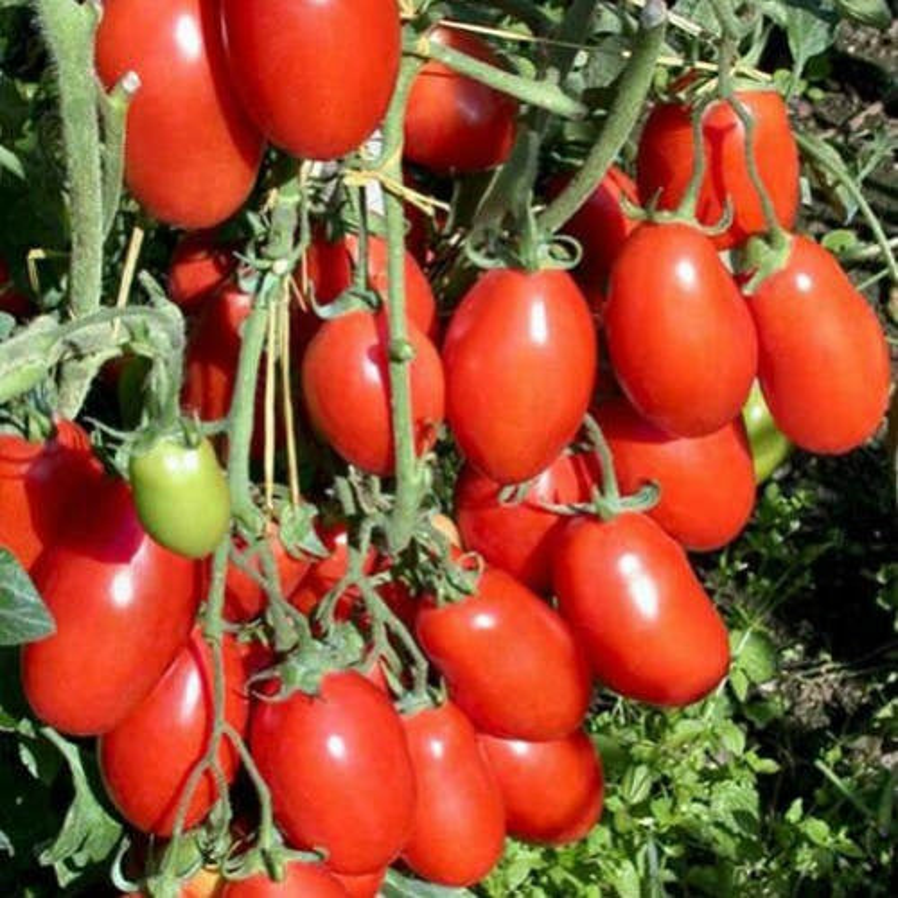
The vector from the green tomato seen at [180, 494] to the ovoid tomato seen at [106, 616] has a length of 7.8 cm.
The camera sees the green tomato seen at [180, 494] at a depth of 82.8 cm.
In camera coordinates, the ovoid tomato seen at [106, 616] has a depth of 89.1 cm.
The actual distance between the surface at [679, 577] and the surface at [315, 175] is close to 17.4 cm.
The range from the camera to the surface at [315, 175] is 95.2 cm.
